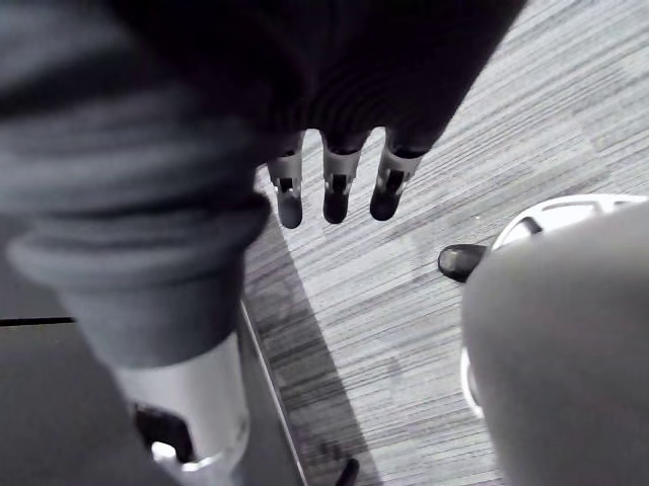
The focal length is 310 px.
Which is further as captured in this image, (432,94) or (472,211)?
(472,211)

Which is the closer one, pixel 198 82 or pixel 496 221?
pixel 198 82

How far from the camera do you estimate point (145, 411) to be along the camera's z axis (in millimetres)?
65

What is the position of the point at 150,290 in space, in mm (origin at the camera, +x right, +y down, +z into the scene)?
(-29, 6, 54)

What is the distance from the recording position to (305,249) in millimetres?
664

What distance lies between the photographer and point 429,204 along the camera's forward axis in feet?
1.879

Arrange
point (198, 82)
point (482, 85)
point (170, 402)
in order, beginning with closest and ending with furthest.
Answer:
point (198, 82) → point (170, 402) → point (482, 85)

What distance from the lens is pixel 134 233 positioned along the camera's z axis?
50mm

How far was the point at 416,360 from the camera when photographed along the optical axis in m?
0.571

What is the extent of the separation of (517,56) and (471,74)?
631mm

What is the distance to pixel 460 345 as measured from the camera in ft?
1.783

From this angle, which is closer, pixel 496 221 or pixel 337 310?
pixel 496 221

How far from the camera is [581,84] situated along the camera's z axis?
484 mm

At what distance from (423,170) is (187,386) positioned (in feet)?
1.944

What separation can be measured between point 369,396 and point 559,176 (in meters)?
0.508

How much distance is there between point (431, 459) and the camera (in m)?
0.555

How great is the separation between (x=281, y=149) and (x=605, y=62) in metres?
0.680

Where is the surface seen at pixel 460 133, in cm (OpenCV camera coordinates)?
(26.2, -22.1, 55.6)

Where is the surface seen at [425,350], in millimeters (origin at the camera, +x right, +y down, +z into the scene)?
(202, 178, 567)

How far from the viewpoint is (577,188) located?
0.483 m

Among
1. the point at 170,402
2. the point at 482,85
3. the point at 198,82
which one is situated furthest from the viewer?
the point at 482,85

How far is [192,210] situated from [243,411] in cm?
6.0
